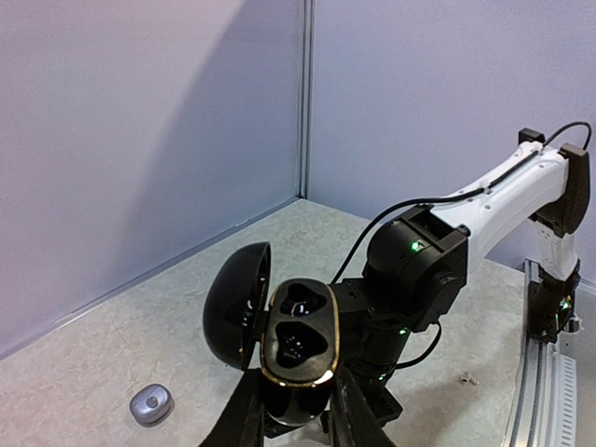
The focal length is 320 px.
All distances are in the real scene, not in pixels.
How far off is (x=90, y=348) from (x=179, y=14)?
654 millimetres

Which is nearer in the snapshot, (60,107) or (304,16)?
(60,107)

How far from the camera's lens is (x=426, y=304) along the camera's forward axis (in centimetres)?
22.3

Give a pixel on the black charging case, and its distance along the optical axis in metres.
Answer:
[298,338], 0.090 metres

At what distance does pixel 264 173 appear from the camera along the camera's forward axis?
35.51 inches

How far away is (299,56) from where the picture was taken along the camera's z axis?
0.871 m

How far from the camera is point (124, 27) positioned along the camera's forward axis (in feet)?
1.465

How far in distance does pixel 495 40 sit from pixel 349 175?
57.9 cm

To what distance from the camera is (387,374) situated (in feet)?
0.899

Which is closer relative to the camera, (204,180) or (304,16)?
(204,180)

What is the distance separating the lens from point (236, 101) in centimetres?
73.4

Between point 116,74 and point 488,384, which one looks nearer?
point 488,384

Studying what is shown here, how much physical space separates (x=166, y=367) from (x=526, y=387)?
0.579 m

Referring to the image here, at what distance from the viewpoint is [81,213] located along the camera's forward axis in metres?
0.496

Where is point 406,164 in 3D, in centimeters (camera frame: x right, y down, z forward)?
(30.8, -15.1, 83.4)

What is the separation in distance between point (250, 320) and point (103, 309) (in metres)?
0.581

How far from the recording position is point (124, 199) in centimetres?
56.7

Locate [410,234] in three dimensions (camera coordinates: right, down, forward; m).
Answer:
(0.095, 0.013, 0.251)
